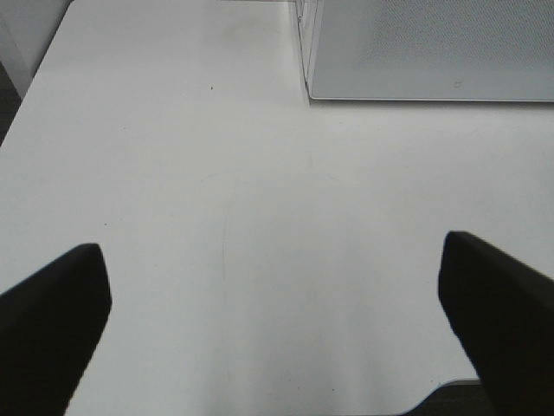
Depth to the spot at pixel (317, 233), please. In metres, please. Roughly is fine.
~0.43m
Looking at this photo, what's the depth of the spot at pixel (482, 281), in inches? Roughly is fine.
~4in
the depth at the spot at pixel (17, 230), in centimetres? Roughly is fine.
~41cm
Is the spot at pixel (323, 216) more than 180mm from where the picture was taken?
yes
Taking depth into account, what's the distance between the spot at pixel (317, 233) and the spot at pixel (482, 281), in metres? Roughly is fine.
~0.32m
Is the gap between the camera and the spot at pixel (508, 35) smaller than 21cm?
no
